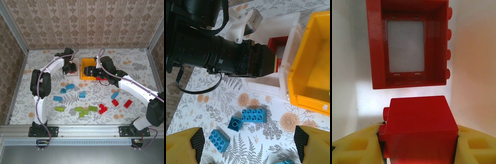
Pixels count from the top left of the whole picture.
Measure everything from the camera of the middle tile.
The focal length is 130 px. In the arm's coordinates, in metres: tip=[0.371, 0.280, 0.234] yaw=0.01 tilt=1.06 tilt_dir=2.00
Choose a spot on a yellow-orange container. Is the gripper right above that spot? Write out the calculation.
Yellow-orange container: at (301, 75)
Spot straight below the gripper: (316, 142)
Offset right in the image ≈ 0.010 m (measured in the arm's xy plane; from this camera angle, the point appears left of the landing spot)
Offset up in the image ≈ 0.118 m
Image right, in the arm's axes = (cos(yaw), sin(yaw)) = (cos(0.01), sin(0.01)) = (1.000, 0.010)
Image up, in the arm's axes = (-sin(yaw), cos(yaw)) = (-0.010, 1.000)
Move = offset right * image right + offset up * image up = 0.010 * (1.000, 0.010) + 0.118 * (-0.010, 1.000) = (0.009, 0.118) m
Target = tip + move = (0.371, 0.280) + (0.009, 0.118) = (0.380, 0.398) m
Length of the move = sqrt(0.009^2 + 0.118^2) = 0.118 m
Lined up (within 0.02 m)? 0.118 >= 0.02, so no
